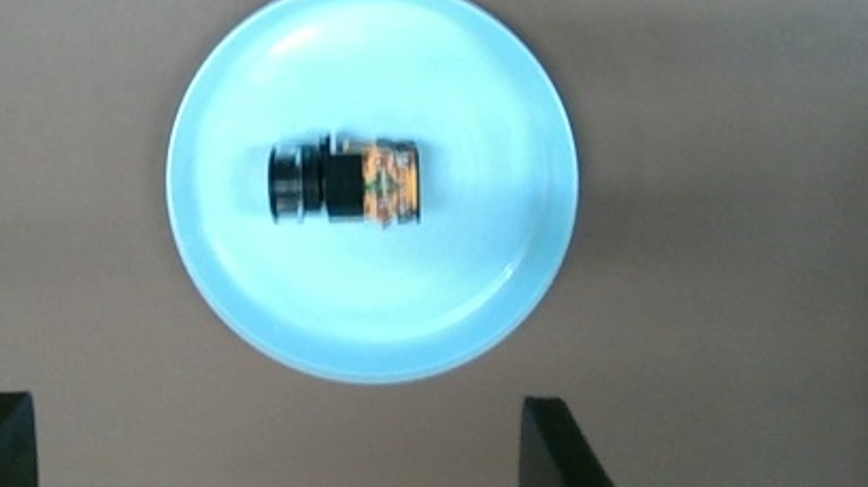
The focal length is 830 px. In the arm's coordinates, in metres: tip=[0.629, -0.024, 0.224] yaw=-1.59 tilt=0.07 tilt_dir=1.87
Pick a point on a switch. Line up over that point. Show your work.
Switch: pixel (349, 186)
Going straight down, the gripper lands at: (336, 222)
Offset right in the image: about 0.007 m
Offset up in the image: about 0.016 m
Image right, in the arm's axes = (cos(yaw), sin(yaw)) = (cos(-1.59), sin(-1.59)) = (-0.019, -1.000)
Image up, in the arm's axes = (-sin(yaw), cos(yaw)) = (1.000, -0.019)
Move = offset right * image right + offset up * image up = 0.007 * (-0.019, -1.000) + 0.016 * (1.000, -0.019) = (0.016, -0.007) m
New position = tip + move = (0.629, -0.024) + (0.016, -0.007) = (0.645, -0.031) m
Distance to move = sqrt(0.016^2 + (-0.007)^2) = 0.017 m
Lined up before the move (within 0.02 m)? 0.017 < 0.02, so yes
